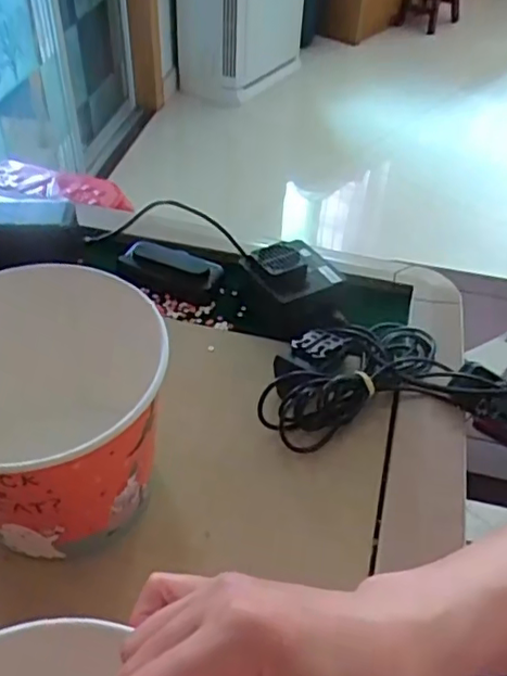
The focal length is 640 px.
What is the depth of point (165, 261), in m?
0.629
